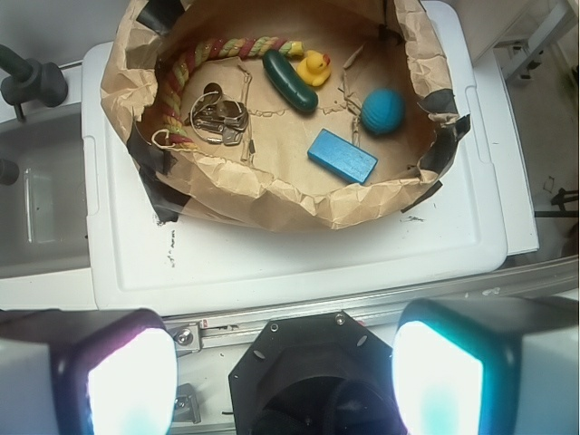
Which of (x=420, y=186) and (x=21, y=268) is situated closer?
(x=420, y=186)

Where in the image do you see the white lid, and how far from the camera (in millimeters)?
[272,263], 283 millimeters

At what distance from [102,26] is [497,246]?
0.456 metres

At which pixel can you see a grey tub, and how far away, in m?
[44, 209], 0.292 m

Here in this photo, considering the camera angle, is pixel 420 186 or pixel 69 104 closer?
pixel 420 186

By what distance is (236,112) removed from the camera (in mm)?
294

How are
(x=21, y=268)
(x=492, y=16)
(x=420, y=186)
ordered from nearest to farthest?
(x=420, y=186), (x=492, y=16), (x=21, y=268)

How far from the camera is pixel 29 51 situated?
28.8 cm

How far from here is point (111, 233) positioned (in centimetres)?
28.7

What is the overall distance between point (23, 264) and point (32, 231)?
3.5 centimetres

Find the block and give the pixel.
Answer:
(342, 156)

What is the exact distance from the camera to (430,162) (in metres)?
0.195

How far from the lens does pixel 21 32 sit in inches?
10.42

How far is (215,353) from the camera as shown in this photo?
0.904 ft

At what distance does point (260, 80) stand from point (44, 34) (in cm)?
22.9

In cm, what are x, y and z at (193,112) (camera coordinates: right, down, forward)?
(-8.2, -10.9, 29.7)

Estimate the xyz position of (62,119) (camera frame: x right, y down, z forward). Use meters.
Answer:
(-0.226, -0.109, 0.300)

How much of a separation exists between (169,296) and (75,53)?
28.5 centimetres

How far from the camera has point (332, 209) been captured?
7.50 inches

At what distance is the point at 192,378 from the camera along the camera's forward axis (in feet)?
0.898
